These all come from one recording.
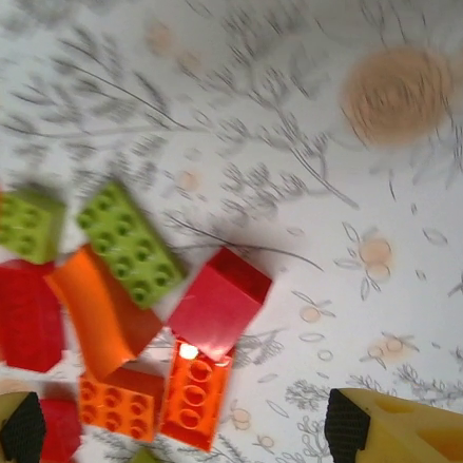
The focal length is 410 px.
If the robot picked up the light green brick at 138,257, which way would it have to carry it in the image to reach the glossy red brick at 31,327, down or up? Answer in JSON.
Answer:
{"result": "down"}
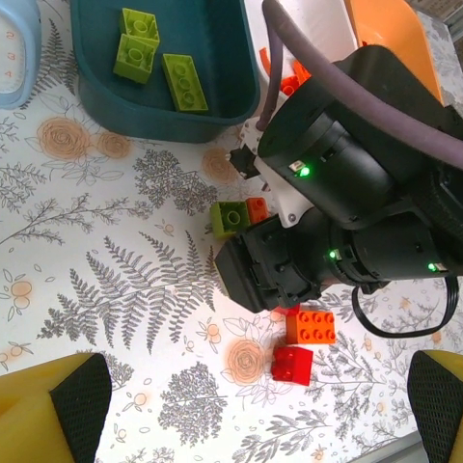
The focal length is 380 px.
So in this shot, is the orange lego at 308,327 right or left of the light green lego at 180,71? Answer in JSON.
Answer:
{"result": "right"}
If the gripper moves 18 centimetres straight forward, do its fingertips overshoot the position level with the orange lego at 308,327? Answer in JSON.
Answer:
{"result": false}
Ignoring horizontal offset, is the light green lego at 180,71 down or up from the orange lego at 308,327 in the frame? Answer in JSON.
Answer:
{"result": "up"}
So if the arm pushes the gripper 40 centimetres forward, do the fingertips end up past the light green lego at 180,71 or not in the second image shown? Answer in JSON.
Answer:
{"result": true}
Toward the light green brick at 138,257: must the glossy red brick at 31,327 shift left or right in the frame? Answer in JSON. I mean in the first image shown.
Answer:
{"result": "right"}
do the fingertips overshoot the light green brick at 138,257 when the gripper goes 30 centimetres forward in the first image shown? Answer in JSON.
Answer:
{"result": true}
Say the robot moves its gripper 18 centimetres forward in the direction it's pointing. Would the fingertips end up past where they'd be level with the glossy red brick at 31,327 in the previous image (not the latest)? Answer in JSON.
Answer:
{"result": true}
